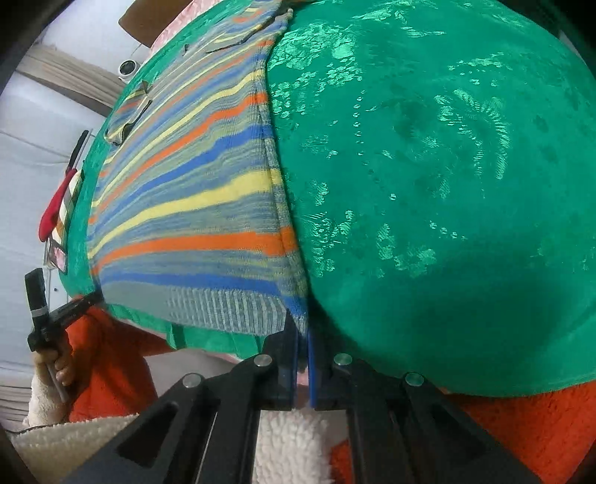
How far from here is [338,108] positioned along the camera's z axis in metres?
0.090

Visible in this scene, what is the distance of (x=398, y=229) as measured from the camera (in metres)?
0.085

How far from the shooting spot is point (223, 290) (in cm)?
11.7

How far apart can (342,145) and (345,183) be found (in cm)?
1.8

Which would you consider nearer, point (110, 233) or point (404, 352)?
point (404, 352)

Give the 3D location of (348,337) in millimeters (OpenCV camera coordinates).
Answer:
(22, 37, 98)

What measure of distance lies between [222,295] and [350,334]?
69 mm

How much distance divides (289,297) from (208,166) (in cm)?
9.5

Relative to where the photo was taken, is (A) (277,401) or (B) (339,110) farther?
(B) (339,110)

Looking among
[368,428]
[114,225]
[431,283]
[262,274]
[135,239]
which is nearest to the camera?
[368,428]

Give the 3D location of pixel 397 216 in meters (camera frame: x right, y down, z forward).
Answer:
(0.039, -0.015, 0.085)

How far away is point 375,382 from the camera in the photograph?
6.2cm

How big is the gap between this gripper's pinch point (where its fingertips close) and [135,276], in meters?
0.144

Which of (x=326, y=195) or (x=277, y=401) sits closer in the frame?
(x=277, y=401)

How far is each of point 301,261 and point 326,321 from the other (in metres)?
0.030

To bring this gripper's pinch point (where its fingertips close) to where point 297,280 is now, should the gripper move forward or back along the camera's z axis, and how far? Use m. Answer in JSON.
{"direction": "back", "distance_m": 0.029}

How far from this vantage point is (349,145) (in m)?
0.089

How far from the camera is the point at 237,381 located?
6.3 centimetres

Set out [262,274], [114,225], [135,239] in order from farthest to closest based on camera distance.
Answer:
[114,225]
[135,239]
[262,274]

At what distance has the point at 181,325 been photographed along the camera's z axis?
0.459ft

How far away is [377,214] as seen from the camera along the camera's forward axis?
0.289ft

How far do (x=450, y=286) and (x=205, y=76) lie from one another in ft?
0.854

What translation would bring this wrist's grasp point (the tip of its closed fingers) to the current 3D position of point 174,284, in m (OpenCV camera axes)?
(-0.083, -0.017, 0.004)

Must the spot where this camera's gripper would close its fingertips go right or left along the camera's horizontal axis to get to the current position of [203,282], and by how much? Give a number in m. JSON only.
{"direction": "left", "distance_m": 0.056}

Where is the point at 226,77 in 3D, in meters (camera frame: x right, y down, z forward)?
(-0.061, -0.147, 0.140)

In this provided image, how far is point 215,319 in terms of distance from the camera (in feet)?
0.391

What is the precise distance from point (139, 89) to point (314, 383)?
56.8cm
